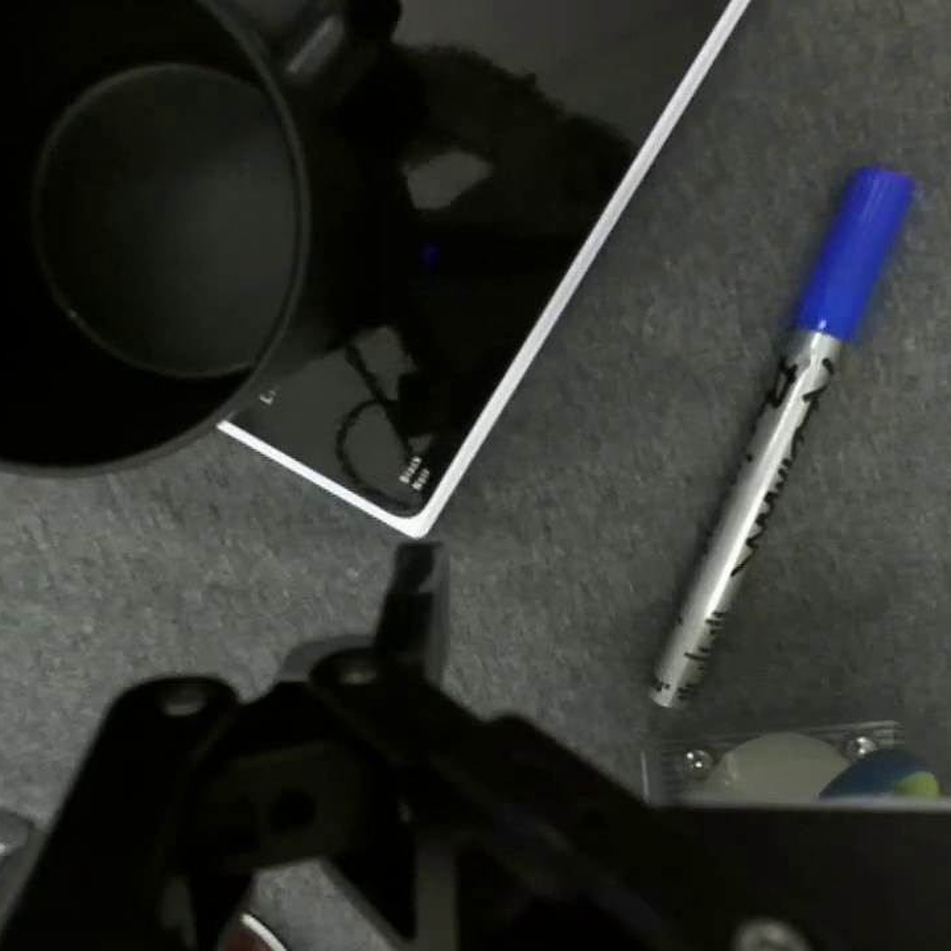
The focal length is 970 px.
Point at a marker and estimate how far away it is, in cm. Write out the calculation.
Location: (879, 189)
Edge pixels: (667, 706), (888, 170)
Apparent size = √((888 - 667)² + (706 - 170)²) = 580 px
Physical size ≈ 16.3 cm
Distance = focal length × physical size / apparent size = 970 × 16.3 / 580 = 27.3 cm
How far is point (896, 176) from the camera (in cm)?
25.4
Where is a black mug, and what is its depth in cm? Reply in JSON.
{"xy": [79, 213], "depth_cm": 21.9}
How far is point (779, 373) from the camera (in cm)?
27.3
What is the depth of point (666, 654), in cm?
29.1
